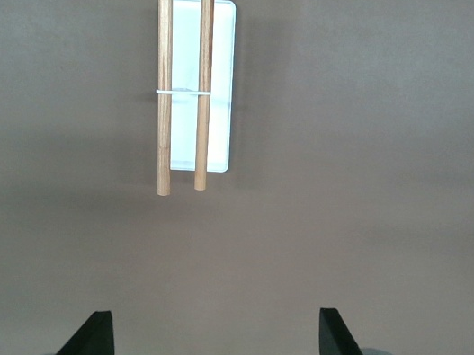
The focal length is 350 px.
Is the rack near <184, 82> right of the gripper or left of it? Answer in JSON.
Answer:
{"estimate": "left"}
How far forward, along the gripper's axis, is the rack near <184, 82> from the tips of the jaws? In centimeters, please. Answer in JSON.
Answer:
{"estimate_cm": 34.9}
